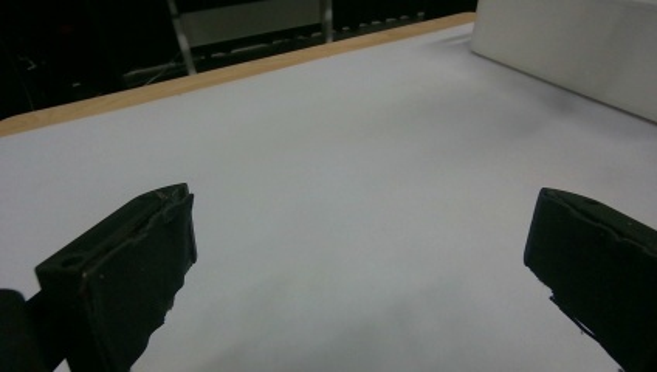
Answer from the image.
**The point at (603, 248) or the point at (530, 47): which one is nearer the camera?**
Comparing the point at (603, 248) with the point at (530, 47), the nearer to the camera is the point at (603, 248).

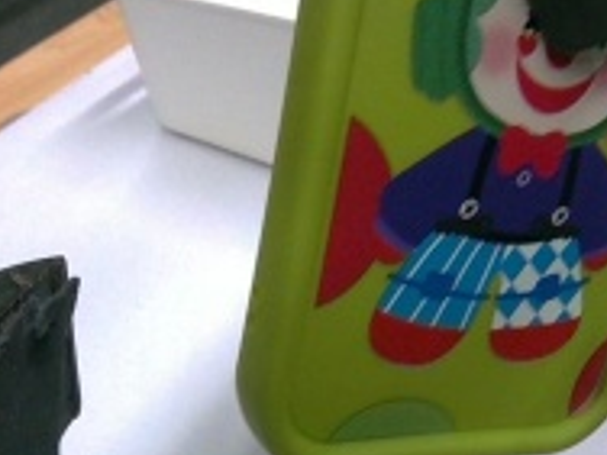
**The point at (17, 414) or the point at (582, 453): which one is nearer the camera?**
Comparing the point at (17, 414) with the point at (582, 453), the nearer to the camera is the point at (17, 414).

